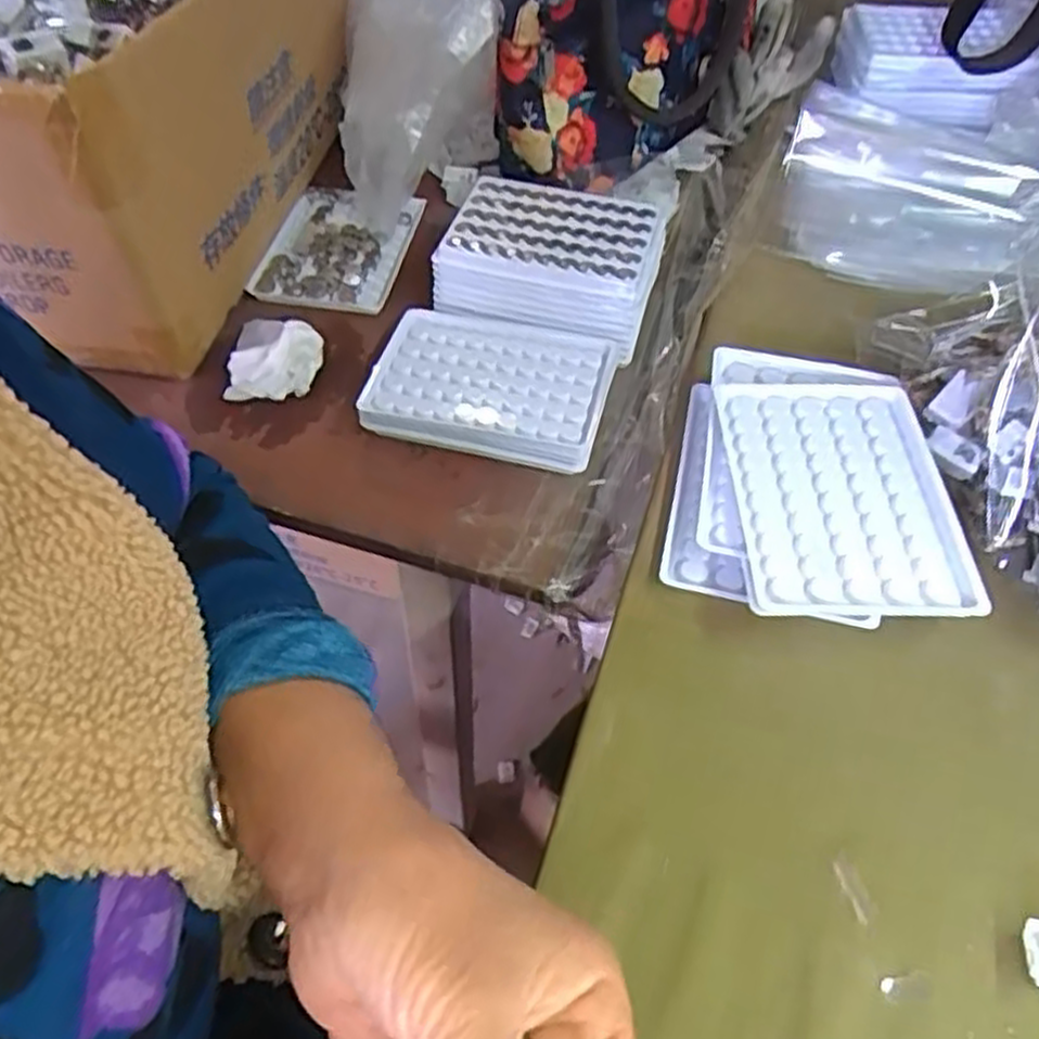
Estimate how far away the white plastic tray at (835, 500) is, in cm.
37.9
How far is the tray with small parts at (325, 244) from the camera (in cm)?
58.4
